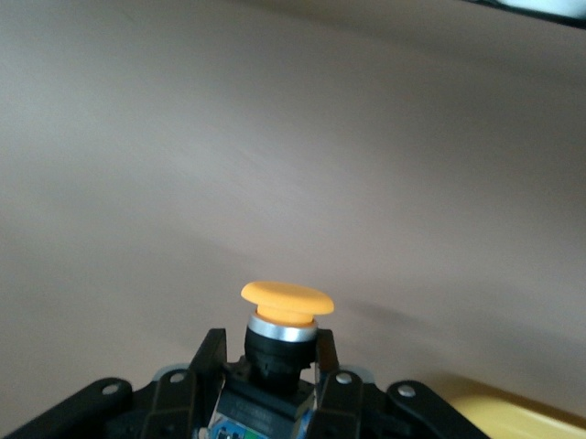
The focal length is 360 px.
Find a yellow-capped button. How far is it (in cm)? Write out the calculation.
Pixel: (284, 304)
Edges: (246, 299), (333, 310)
Size in the image = √((333 − 246)² + (310 − 299)²) = 88 px
True size ≈ 3.6 cm
Distance = focal length × true size / size in the image = 360 × 3.6 / 88 = 14.7 cm
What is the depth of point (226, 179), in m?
0.264
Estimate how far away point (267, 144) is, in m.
0.259
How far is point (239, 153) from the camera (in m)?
0.263
